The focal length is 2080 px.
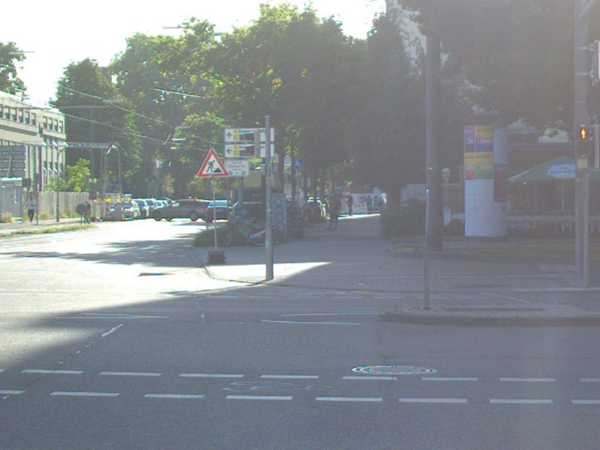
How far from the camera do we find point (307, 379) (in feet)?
59.6

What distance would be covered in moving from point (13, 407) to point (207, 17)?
64.0 m

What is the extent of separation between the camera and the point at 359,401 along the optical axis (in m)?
16.3

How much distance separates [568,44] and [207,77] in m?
33.8

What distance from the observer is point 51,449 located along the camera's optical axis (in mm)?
13181

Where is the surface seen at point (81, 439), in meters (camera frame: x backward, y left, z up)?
(-13.76, 1.44, -1.40)

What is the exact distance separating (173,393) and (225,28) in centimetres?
6300

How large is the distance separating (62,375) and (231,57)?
58.9 m

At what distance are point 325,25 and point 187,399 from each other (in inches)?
2378

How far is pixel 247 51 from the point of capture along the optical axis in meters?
76.7

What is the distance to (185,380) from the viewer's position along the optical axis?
1793 cm

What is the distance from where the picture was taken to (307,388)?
687 inches

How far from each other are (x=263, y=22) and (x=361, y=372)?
202ft

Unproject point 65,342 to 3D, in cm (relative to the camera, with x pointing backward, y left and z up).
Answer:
(-2195, 245, -122)

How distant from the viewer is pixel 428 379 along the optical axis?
60.0 feet

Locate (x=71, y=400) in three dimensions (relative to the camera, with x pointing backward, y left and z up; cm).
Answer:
(-1623, 177, -135)

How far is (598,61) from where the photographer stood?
4041 centimetres

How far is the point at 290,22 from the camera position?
76012 millimetres
